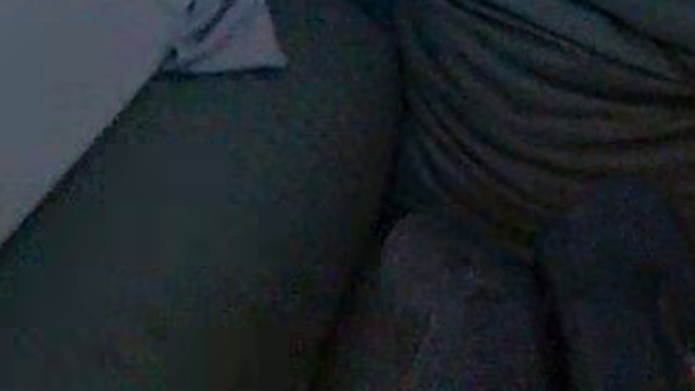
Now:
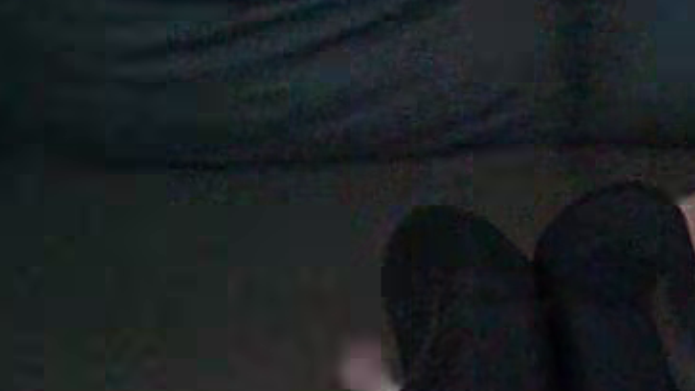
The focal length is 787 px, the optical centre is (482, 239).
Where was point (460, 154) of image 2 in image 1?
out of view
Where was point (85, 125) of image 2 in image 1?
[511, 203]
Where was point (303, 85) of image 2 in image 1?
out of view
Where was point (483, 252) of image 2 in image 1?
on the gripper
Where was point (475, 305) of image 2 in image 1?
on the gripper
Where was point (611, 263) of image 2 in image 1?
on the gripper
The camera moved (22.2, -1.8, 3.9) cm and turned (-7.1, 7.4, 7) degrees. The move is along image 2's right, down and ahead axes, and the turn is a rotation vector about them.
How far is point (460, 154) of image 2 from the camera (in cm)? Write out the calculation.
Same point in image 1: out of view, so can't triangulate
Estimated depth ≈ 63.0 cm
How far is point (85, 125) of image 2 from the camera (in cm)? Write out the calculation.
Same point in image 1: (511, 203)
Lens distortion: small
Corrected for the turn = (511, 203) rotated by (7.1, -7.4, -7) degrees = (398, 107)
Disparity in x = 398 − 85 = 313 px
Pixels from centre = 398 − 482 = -84 px
Depth = (focal length × move right − pixels from centre × move ahead) / disparity = (787 × 22.2 − (-84) × 3.9) / 313 = (17471.4 − (-327.6)) / 313 = 17799 / 313 = 56.9 cm
